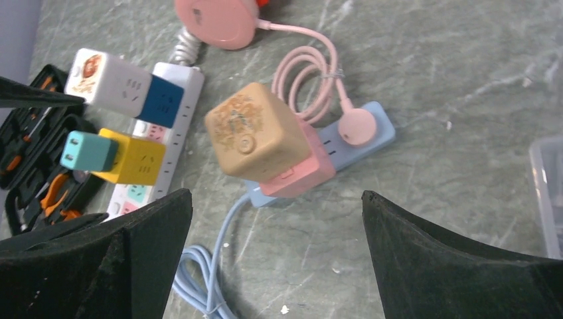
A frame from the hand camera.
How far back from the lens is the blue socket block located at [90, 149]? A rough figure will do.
About 320 millimeters.

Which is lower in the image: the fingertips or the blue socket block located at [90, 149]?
The fingertips are lower in the image.

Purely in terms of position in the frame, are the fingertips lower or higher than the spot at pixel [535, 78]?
In the frame, the fingertips appear lower than the spot at pixel [535, 78].

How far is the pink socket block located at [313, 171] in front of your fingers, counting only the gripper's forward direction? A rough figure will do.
67 millimeters.

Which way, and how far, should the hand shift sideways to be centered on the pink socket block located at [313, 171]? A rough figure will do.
For the pink socket block located at [313, 171]: 28 millimeters to the right.

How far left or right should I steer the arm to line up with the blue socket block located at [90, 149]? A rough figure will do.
I'd say 215 millimeters to the left.

